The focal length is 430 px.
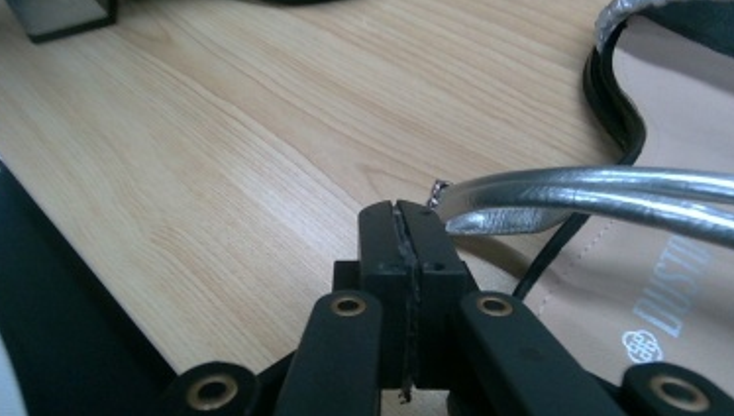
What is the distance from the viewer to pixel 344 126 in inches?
7.39

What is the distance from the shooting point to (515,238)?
0.506 feet

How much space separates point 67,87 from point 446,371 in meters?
0.235

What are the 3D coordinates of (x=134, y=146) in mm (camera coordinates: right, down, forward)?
(-105, -28, 190)

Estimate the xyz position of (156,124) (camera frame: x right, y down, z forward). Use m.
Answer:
(-0.098, -0.039, 0.196)

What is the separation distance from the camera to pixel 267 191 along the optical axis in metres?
0.172

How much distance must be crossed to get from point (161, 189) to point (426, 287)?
0.141m

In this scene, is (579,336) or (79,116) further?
(79,116)

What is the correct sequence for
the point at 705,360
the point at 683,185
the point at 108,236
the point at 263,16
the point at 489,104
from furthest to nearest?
the point at 263,16 → the point at 489,104 → the point at 108,236 → the point at 705,360 → the point at 683,185

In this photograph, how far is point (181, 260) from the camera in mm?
158

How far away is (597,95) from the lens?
18.0 cm

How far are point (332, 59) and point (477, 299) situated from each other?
16.9 cm

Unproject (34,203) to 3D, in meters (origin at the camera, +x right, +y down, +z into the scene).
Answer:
(-0.142, -0.002, 0.177)

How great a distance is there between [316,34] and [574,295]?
0.566 feet

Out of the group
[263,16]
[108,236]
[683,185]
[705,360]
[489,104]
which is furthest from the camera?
[263,16]

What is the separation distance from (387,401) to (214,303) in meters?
0.068

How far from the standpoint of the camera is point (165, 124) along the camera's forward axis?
0.196 m

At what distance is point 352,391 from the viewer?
0.172 ft

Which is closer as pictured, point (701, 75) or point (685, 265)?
point (685, 265)

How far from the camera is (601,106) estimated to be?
6.94 inches

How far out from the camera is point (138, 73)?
0.708ft

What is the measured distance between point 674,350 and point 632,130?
7.4cm

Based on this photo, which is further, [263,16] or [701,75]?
[263,16]
